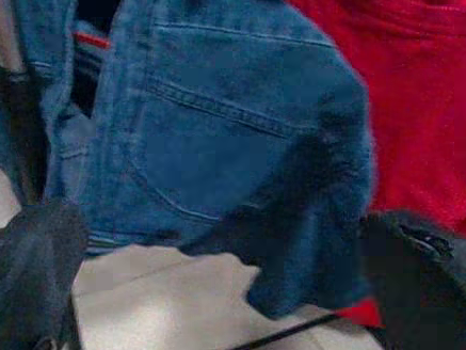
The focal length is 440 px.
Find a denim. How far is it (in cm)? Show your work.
Pixel: (225, 140)
Endpoints: (50, 141), (364, 92)
Apparent size = sqrt((364 - 50)^2 + (141 - 92)^2) = 318 px
True size: about 26.2 cm
Depth = focal length * true size / apparent size = 440 * 26.2 / 318 = 36.3 cm
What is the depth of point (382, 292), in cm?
9.2
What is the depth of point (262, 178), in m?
0.401
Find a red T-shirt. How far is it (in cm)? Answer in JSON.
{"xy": [429, 32], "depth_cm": 43.7}
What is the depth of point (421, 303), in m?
0.077
